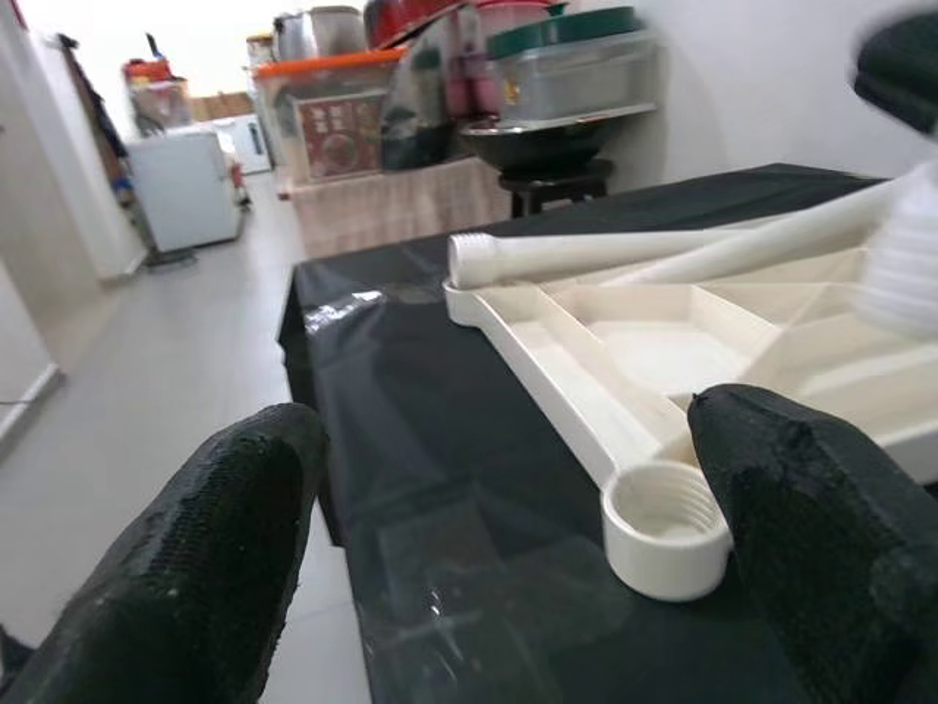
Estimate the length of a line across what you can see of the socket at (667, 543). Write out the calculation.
Actual size ≈ 6.2 cm
Edge pixels: (641, 464), (687, 600)
Size in pixels = √((687 - 641)² + (600 - 464)²) = 144 px
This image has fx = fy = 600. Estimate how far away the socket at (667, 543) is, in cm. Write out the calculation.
Depth = focal length × actual size / size in pixels = 600 × 6.2 / 144 = 25.8 cm
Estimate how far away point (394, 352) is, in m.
0.522
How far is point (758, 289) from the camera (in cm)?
47.5
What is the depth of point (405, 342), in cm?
53.8
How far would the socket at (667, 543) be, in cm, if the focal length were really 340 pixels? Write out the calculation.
Depth = focal length × actual size / size in pixels = 340 × 6.2 / 144 = 14.6 cm
